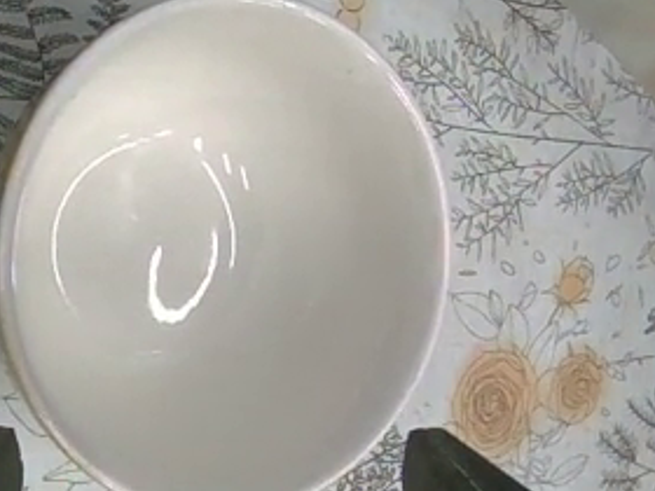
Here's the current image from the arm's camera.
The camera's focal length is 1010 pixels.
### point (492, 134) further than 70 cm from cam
No

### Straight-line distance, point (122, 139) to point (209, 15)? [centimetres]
Roughly 6.1 cm

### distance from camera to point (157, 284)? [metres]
Roughly 0.272 m

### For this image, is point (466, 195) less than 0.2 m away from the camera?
No

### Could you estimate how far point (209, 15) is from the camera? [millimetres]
Roughly 214 mm

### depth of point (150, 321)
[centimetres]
Roughly 27.1 cm

